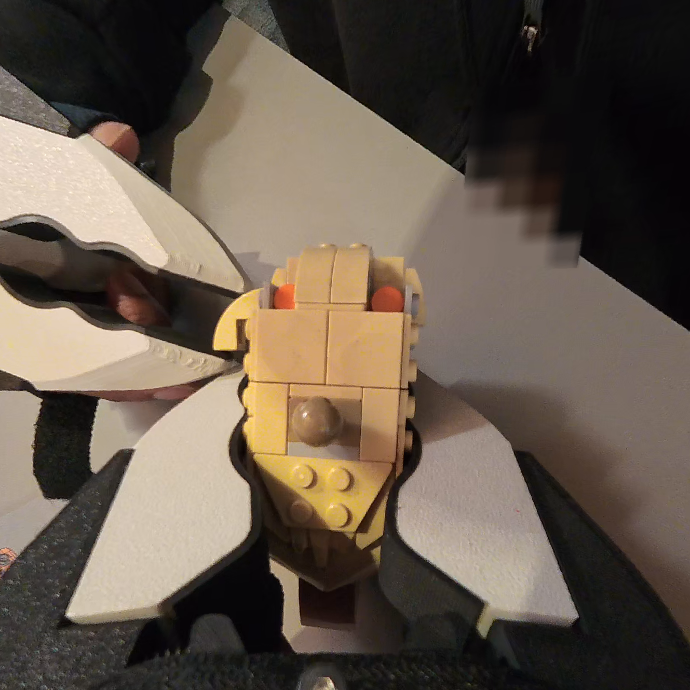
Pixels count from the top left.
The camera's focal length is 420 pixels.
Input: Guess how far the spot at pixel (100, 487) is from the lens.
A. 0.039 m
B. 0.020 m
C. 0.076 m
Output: C
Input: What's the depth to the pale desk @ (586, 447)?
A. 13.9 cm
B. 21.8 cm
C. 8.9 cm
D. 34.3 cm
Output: A
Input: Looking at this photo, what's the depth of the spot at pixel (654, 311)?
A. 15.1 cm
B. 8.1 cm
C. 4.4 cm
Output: A
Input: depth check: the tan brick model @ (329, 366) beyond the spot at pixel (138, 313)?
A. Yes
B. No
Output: B
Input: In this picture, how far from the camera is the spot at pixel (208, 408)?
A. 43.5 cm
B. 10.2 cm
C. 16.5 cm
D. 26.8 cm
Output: B
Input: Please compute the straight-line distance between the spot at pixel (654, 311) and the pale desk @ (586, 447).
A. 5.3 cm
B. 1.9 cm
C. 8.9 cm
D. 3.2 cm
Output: A
